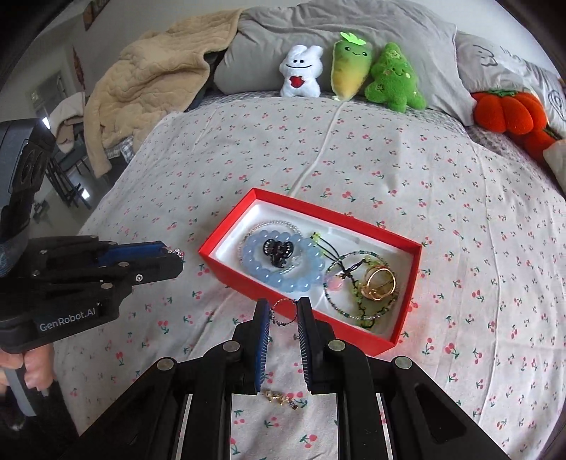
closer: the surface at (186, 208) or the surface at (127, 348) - The surface at (127, 348).
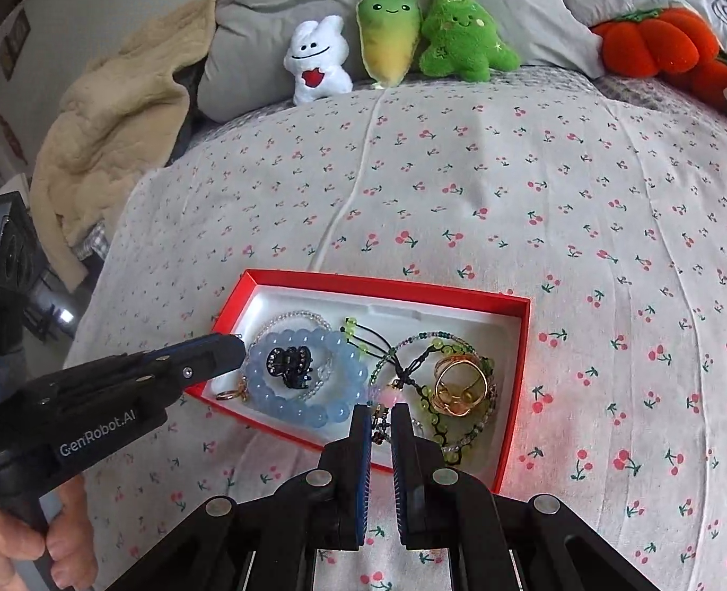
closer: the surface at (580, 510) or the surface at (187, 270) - The surface at (580, 510).
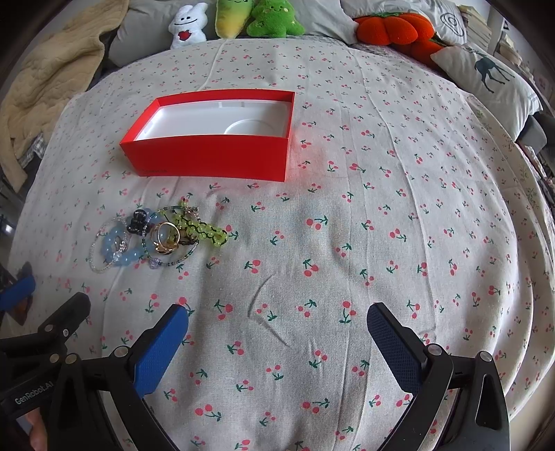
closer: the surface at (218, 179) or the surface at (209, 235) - The surface at (209, 235).
